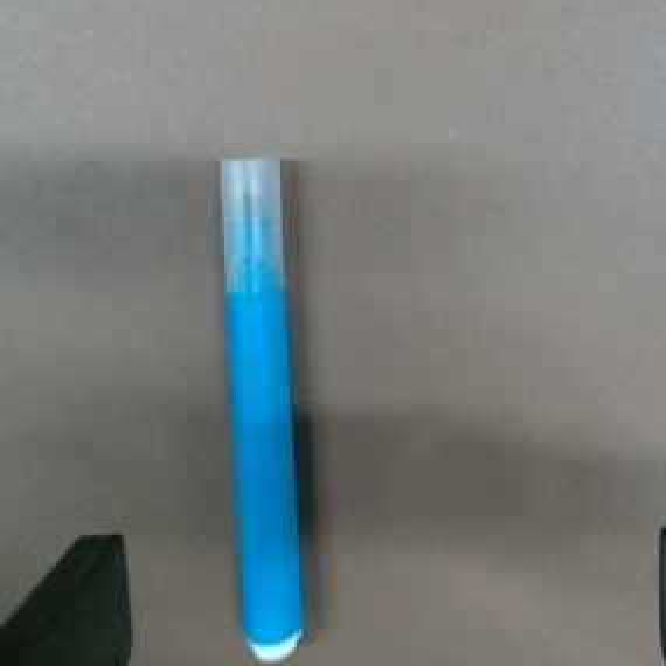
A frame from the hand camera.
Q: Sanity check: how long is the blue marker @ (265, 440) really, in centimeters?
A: 13.0 cm
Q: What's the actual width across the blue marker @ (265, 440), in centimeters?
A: 1.6 cm
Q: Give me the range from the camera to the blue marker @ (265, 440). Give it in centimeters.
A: 22.9 cm
